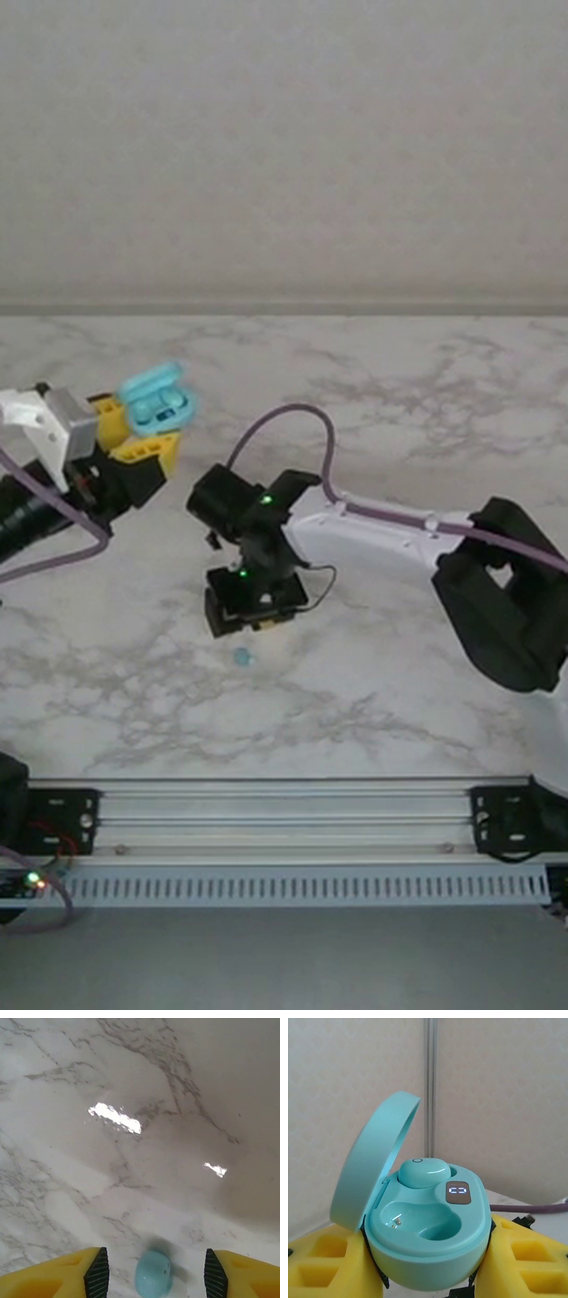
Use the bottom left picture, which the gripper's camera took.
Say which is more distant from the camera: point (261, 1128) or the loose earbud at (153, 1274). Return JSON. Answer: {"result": "loose earbud at (153, 1274)"}
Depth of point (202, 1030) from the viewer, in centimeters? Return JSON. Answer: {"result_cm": 8}
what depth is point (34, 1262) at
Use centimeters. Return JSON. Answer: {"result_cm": 16}
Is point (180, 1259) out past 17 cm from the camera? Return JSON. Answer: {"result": false}
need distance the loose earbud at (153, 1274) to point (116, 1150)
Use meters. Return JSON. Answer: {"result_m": 0.05}
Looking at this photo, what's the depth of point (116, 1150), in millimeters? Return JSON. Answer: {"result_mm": 106}
